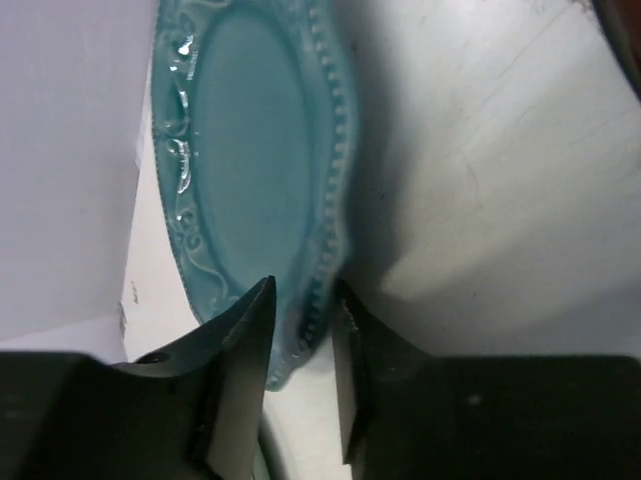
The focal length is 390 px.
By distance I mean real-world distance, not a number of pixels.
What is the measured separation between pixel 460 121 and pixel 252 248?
12.3 cm

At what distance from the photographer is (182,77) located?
21.3 centimetres

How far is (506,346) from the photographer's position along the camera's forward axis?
0.328 ft

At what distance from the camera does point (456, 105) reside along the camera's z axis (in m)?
0.10

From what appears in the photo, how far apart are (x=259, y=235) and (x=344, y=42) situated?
0.304ft

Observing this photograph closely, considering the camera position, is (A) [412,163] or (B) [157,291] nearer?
(A) [412,163]

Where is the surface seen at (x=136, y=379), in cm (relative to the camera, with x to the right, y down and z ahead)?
(-2.0, 1.5, 4.3)

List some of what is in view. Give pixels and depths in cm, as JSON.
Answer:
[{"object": "teal scalloped plate", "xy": [251, 170], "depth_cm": 18.5}]

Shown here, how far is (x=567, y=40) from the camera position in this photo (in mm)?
79

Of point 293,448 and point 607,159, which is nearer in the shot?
point 607,159

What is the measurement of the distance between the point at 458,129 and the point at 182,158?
179 mm

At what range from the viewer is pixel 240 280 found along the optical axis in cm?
21.1

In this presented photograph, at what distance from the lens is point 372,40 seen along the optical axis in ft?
0.40

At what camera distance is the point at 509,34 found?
0.290ft

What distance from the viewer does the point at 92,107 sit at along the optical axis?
14.97 inches

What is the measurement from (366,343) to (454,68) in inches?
2.88

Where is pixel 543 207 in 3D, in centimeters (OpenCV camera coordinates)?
(5.0, -0.9, 8.8)

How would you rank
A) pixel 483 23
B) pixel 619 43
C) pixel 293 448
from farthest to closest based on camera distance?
1. pixel 293 448
2. pixel 483 23
3. pixel 619 43
